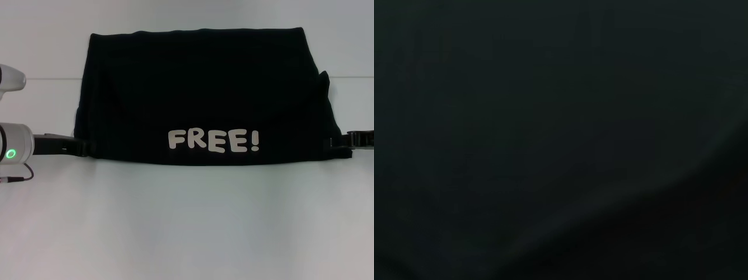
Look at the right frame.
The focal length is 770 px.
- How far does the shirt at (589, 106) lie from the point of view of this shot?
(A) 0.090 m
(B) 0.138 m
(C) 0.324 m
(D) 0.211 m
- (C)
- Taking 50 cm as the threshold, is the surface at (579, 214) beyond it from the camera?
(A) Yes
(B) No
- (B)
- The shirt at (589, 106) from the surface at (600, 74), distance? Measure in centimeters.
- 1.6 cm.
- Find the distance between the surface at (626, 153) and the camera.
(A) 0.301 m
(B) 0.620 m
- (A)
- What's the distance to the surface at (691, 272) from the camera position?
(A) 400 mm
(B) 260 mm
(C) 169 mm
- (B)
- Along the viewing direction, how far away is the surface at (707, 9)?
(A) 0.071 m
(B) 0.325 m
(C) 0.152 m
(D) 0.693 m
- (B)
